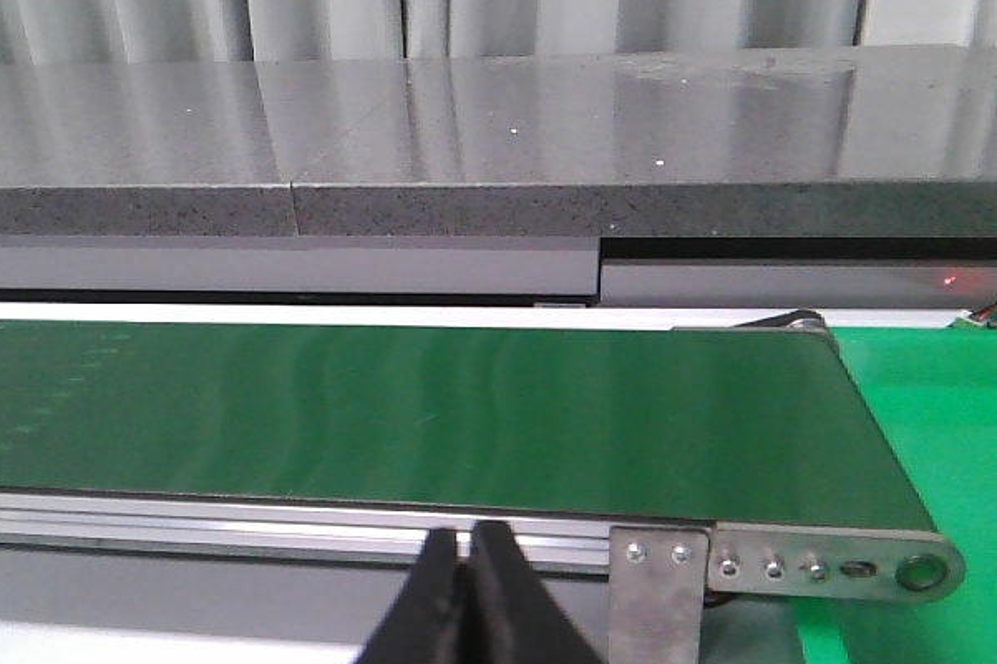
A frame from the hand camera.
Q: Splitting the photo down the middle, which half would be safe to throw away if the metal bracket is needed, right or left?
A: left
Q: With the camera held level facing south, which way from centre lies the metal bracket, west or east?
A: west
